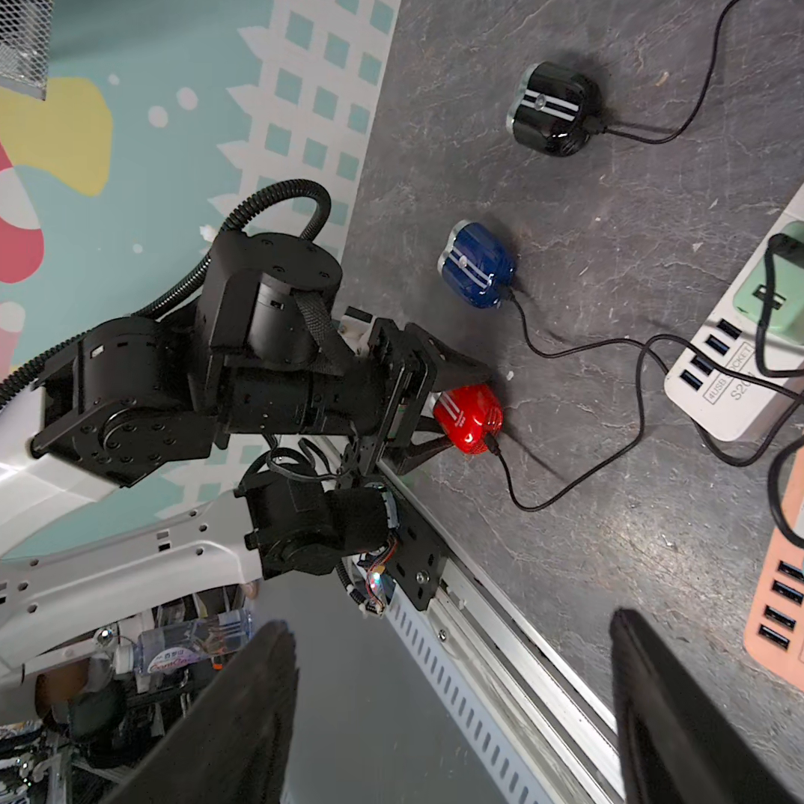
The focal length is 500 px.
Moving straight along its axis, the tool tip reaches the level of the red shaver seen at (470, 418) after 29 cm.
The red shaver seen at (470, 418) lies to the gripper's right.
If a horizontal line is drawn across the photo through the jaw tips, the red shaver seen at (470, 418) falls above it.
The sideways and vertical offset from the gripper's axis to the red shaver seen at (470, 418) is 2 cm to the right and 13 cm down.
